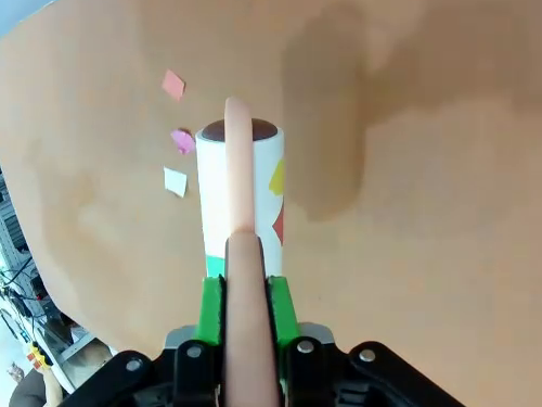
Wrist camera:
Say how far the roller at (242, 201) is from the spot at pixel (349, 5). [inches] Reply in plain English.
The actual distance between the roller at (242, 201) and the spot at pixel (349, 5) is close to 5.2 in.
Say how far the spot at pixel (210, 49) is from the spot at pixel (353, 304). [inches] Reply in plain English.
The actual distance between the spot at pixel (210, 49) and the spot at pixel (353, 304) is close to 8.7 in.
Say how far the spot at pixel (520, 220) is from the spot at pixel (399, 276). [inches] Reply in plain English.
The actual distance between the spot at pixel (520, 220) and the spot at pixel (399, 276) is close to 3.6 in.
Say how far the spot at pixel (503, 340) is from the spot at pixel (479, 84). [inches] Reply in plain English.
The actual distance between the spot at pixel (503, 340) and the spot at pixel (479, 84) is close to 6.4 in.
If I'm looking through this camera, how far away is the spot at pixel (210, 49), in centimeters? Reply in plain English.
In camera coordinates, the spot at pixel (210, 49) has a depth of 28.4 cm.
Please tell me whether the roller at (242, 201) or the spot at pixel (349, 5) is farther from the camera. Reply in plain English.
Of the roller at (242, 201) and the spot at pixel (349, 5), the one farther from the camera is the spot at pixel (349, 5).
